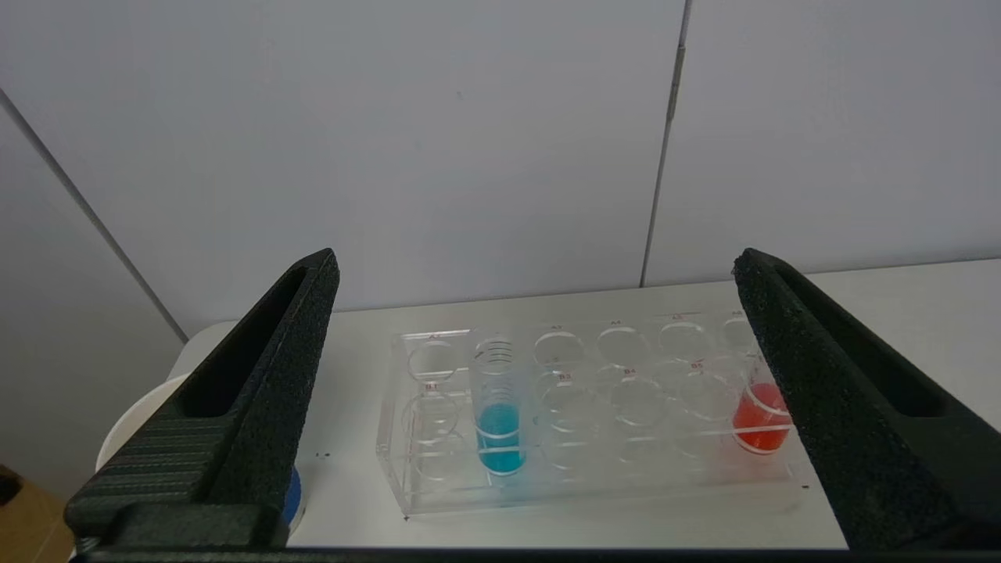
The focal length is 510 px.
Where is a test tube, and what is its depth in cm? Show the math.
Position in the image: (495, 381)
Endpoints: (490, 336), (504, 474)
Span in the image = √((504 - 490)² + (474 - 336)²) = 139 px
True span ≈ 8.3 cm
Depth = focal length · true span / span in the image = 510 · 8.3 / 139 = 30.5 cm
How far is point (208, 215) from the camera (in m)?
0.368
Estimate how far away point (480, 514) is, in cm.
30.6
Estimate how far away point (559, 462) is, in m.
0.315
